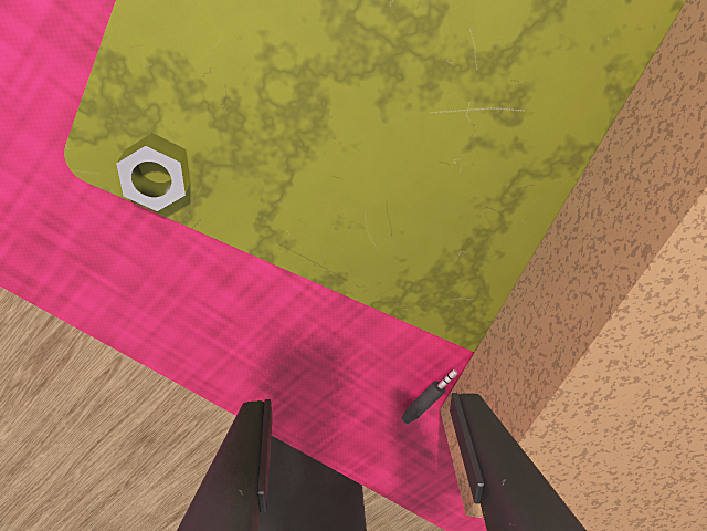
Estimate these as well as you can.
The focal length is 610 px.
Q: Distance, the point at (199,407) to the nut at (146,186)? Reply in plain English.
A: Around 1375 mm.
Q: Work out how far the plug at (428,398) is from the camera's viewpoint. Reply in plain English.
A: I'd estimate 339 mm.
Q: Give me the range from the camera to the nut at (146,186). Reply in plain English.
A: 255 mm from the camera.
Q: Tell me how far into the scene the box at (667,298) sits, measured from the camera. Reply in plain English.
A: 227 mm.
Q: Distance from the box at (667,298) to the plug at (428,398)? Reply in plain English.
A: Roughly 147 mm in a straight line.
